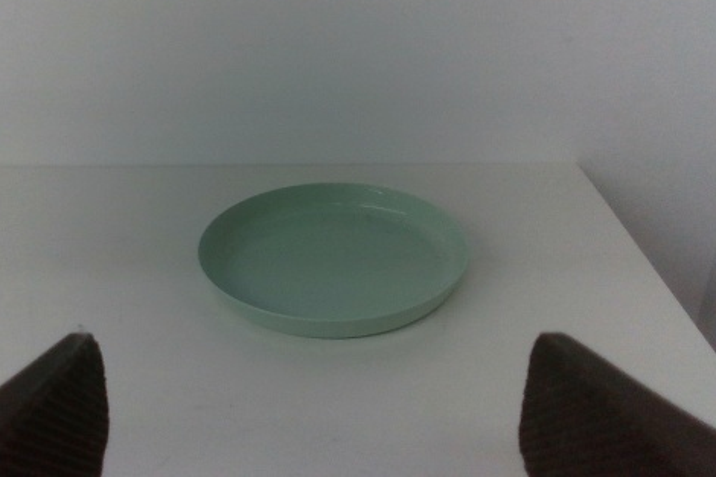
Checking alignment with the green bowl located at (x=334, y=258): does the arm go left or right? Right
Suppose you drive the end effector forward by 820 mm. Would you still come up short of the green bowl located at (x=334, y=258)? No
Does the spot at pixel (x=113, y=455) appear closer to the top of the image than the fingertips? No
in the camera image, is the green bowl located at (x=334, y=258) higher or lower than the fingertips Higher
